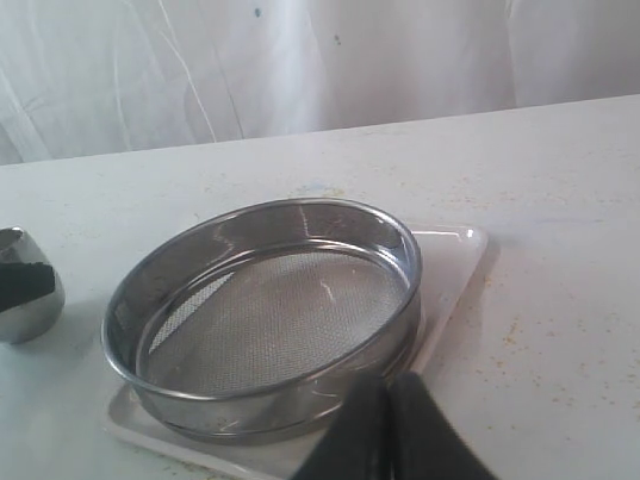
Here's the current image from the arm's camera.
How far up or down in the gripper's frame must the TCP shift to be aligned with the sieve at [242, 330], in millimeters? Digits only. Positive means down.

121

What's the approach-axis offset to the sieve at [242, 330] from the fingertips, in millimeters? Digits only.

280

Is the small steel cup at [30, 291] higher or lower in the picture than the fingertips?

higher

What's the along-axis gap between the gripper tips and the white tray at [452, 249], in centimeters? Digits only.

33.7

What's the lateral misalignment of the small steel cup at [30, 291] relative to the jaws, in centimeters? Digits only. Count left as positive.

25.1

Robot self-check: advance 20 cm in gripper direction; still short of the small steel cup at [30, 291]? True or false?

true

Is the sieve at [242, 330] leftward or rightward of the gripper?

left

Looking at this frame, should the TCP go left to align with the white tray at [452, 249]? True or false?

false

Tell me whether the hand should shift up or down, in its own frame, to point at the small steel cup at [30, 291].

down

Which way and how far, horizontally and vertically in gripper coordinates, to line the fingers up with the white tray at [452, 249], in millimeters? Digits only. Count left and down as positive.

[-62, 80]

